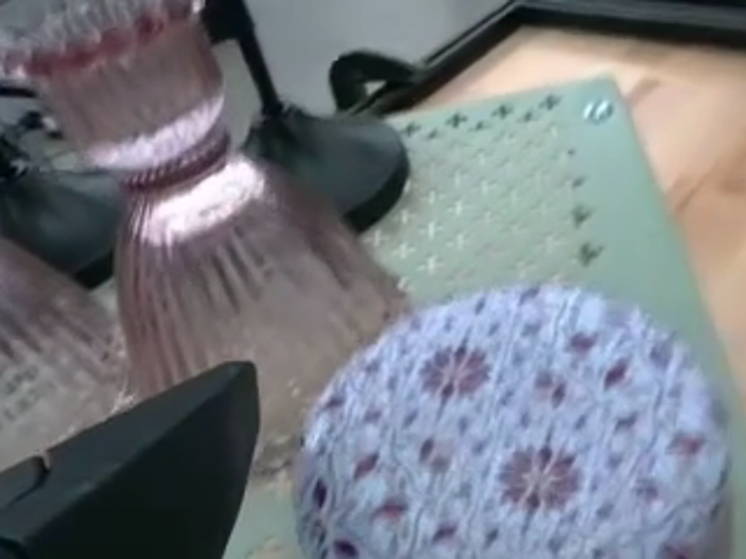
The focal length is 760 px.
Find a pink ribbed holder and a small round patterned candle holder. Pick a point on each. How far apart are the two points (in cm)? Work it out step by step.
Pink ribbed holder: at (255, 282), depth ≈ 14.9 cm
Small round patterned candle holder: at (514, 466), depth ≈ 9.7 cm
Difference in the image plane ≈ 5.2 cm
Depth difference = 14.9 - 9.7 = 5.2 cm
Distance = sqrt(difference in the image plane^2 + depth difference^2) = sqrt(5.2^2 + 5.2^2) = 7.4 cm
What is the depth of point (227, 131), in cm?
15.0
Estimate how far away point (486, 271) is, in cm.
18.5
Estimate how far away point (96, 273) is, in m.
0.23
